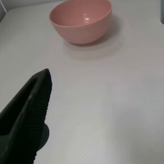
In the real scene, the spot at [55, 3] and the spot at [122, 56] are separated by 396 mm, point to point.
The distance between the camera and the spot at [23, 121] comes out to 85 mm.
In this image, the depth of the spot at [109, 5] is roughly 431 mm.
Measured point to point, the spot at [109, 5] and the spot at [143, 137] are 312 mm apart.
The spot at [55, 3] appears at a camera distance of 675 mm.
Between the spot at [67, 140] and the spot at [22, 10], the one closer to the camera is the spot at [67, 140].
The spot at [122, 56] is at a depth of 401 mm.
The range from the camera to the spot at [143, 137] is 265 mm.
